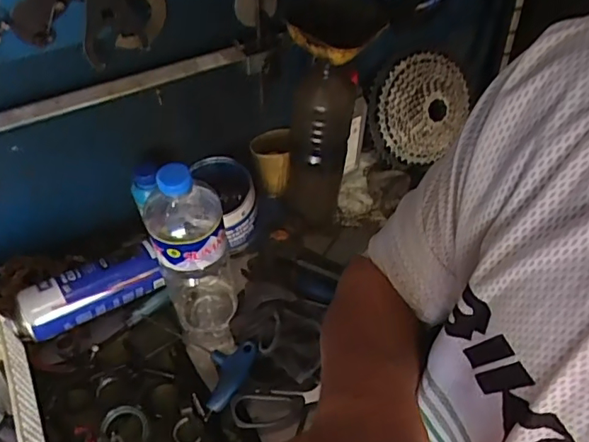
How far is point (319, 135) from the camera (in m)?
0.663
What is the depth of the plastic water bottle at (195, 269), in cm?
60.1
